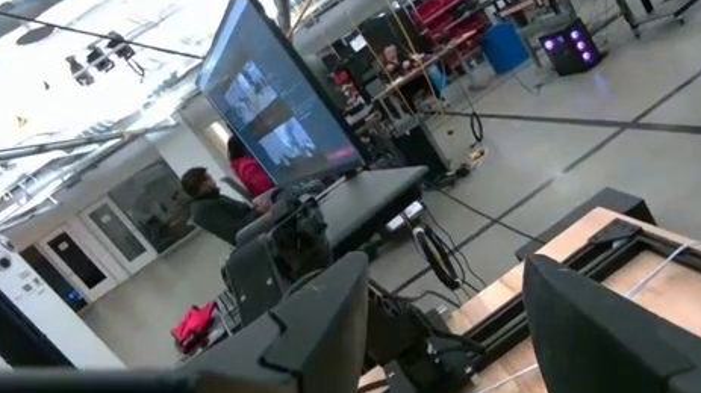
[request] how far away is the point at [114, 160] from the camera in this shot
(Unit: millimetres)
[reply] 4788 millimetres
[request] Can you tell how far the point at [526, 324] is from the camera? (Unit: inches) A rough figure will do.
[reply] 27 inches
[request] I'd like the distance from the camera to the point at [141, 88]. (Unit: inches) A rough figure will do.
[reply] 185 inches
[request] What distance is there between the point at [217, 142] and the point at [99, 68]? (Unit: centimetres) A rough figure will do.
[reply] 118 centimetres
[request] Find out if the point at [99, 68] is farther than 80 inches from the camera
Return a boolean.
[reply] true
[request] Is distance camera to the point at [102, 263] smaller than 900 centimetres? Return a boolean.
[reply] true
